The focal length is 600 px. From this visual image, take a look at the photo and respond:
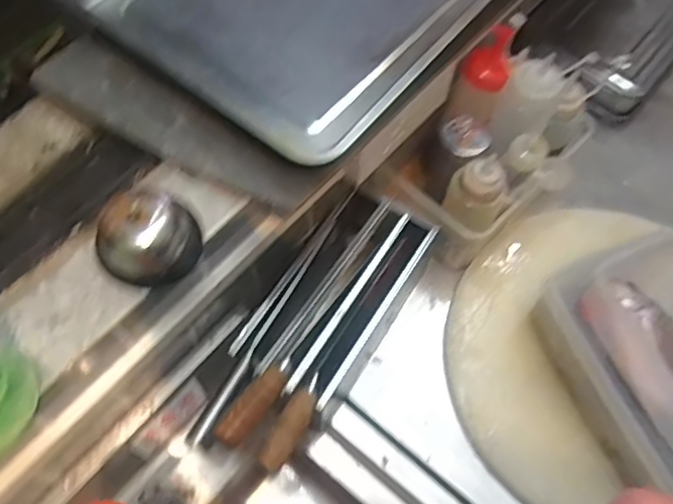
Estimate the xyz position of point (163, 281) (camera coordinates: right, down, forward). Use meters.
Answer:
(-0.168, 0.029, 0.582)

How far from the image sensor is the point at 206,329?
2.300ft

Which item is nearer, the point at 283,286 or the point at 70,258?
the point at 70,258

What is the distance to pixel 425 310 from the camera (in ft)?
2.674

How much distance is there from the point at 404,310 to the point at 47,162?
0.468 m

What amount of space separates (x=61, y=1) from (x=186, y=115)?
7.86 inches

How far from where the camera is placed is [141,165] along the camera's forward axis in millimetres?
600

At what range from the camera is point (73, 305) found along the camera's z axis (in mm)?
528

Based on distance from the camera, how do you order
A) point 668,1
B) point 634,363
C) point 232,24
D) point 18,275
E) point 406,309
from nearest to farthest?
point 18,275 < point 634,363 < point 232,24 < point 406,309 < point 668,1

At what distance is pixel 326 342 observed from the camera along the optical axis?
65.1 centimetres

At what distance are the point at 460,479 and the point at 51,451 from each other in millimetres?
442

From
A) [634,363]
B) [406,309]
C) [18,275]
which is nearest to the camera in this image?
[18,275]

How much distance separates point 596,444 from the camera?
676 millimetres

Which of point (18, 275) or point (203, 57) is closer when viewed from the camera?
point (18, 275)

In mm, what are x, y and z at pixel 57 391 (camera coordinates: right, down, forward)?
(-251, 126, 540)

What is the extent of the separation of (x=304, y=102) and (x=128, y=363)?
0.312 m

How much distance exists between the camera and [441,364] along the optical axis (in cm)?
77.7

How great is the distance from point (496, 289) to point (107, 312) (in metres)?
0.477

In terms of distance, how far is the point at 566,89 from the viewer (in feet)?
2.511

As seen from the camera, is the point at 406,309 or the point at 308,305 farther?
the point at 406,309

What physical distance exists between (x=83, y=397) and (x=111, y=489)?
24.1 centimetres

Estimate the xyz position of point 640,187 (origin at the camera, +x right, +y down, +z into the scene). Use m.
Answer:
(0.471, -0.099, 0.928)

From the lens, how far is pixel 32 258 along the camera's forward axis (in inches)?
21.80
